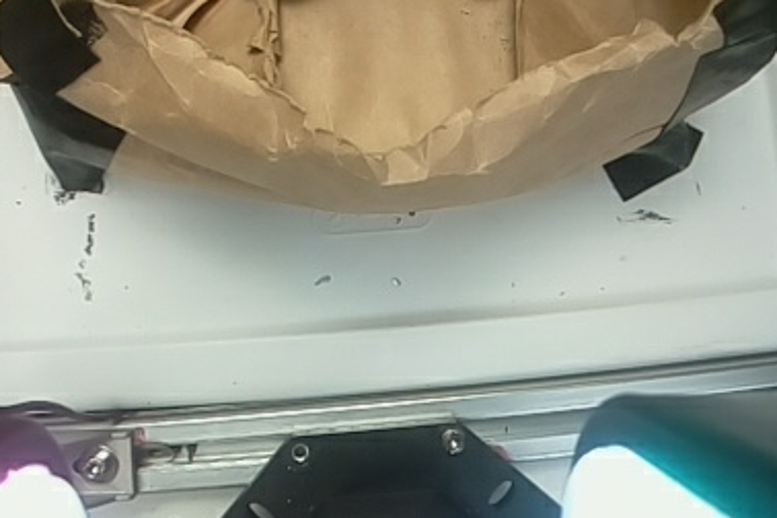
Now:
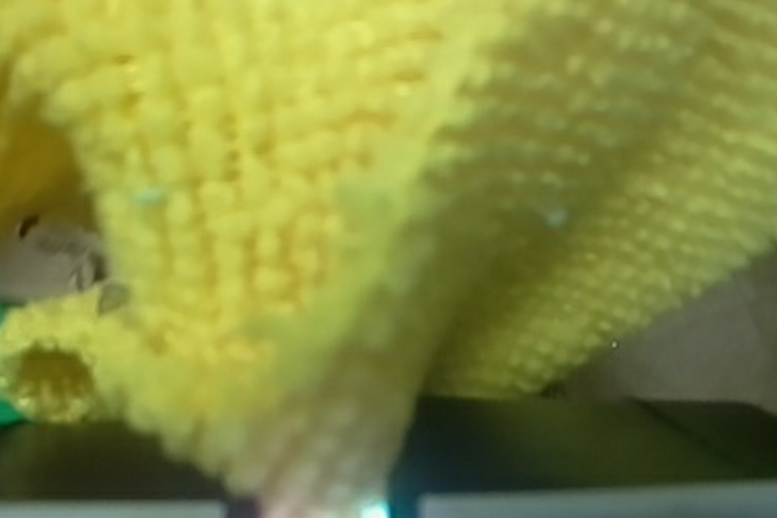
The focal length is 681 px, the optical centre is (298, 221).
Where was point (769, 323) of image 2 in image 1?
out of view
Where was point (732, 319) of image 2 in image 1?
out of view
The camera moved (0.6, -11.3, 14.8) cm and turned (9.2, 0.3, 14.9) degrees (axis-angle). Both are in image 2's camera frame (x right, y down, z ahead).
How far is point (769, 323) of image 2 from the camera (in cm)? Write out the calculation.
Same point in image 1: out of view, so can't triangulate
Estimated depth ~ 15.3 cm
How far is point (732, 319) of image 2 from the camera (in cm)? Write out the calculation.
Same point in image 1: out of view, so can't triangulate
Estimated depth ~ 15.5 cm
